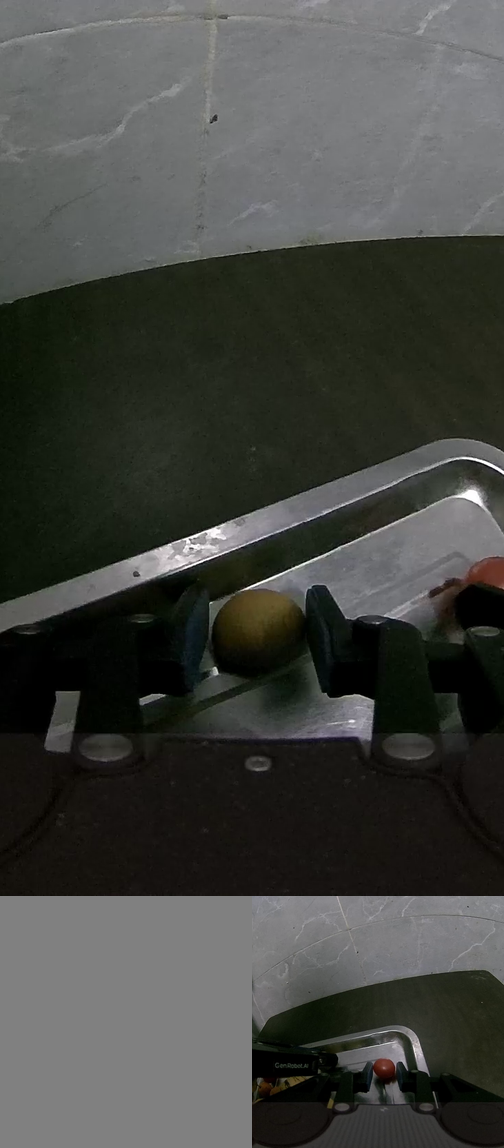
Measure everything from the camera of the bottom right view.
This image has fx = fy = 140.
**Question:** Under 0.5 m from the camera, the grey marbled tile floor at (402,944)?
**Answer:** yep

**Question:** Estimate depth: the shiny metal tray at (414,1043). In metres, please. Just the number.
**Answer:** 0.174

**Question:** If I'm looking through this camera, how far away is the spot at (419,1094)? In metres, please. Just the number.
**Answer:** 0.066

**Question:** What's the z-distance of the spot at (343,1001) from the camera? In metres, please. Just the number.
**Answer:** 0.313

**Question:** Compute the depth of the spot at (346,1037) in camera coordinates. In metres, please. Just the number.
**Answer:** 0.209

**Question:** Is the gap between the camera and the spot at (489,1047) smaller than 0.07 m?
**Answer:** nope

